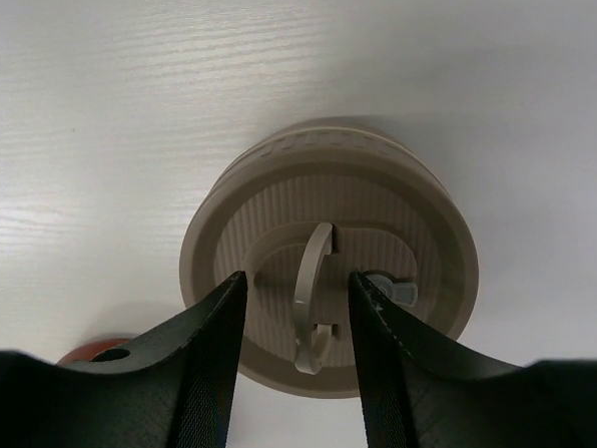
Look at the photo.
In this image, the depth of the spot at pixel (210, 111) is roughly 192 millimeters.
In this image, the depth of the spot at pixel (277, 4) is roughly 171 millimeters.
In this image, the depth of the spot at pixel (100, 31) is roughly 183 millimeters.
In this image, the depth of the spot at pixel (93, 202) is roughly 218 millimeters.
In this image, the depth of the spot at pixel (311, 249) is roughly 130 millimeters.
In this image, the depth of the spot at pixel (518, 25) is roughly 164 millimeters.
